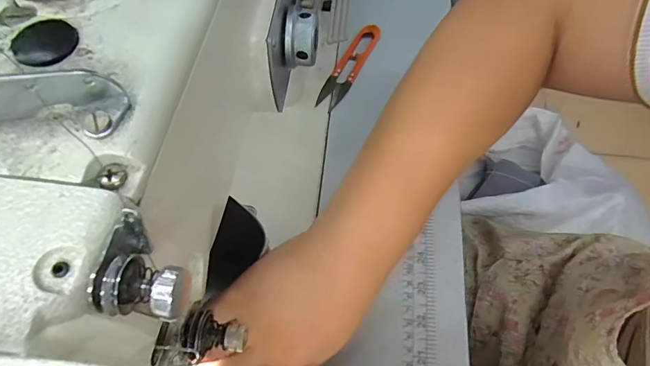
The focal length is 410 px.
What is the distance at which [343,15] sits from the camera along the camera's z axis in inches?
14.26

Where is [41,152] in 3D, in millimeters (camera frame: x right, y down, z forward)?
(-85, -9, 125)

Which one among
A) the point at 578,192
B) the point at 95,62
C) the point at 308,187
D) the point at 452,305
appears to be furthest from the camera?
the point at 578,192

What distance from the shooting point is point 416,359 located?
30.7cm

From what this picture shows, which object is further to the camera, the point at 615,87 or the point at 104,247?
the point at 615,87

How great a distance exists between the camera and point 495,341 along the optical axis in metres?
0.47

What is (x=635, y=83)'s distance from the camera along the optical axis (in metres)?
0.23

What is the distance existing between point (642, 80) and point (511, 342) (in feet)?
1.03

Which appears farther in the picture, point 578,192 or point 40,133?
point 578,192

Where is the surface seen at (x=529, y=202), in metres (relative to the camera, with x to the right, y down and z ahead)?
(0.423, 0.041, 0.842)

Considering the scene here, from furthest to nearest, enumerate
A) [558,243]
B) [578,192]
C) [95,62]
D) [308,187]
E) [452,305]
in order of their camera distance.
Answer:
1. [578,192]
2. [558,243]
3. [308,187]
4. [452,305]
5. [95,62]

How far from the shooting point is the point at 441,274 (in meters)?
0.34

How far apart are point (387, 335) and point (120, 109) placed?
25.7 cm

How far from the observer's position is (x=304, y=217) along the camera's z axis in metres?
0.37

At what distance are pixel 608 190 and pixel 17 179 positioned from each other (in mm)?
1113

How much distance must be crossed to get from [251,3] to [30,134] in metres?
0.14

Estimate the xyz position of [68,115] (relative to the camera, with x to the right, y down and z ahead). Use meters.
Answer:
(-0.080, -0.021, 0.131)

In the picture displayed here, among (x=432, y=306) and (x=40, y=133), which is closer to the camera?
(x=40, y=133)

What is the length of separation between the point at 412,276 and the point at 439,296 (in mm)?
26

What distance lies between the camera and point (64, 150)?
12.5 centimetres

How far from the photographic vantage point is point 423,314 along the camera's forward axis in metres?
0.32

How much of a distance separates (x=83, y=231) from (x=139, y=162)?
2.6 cm

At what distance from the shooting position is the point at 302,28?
0.846 feet
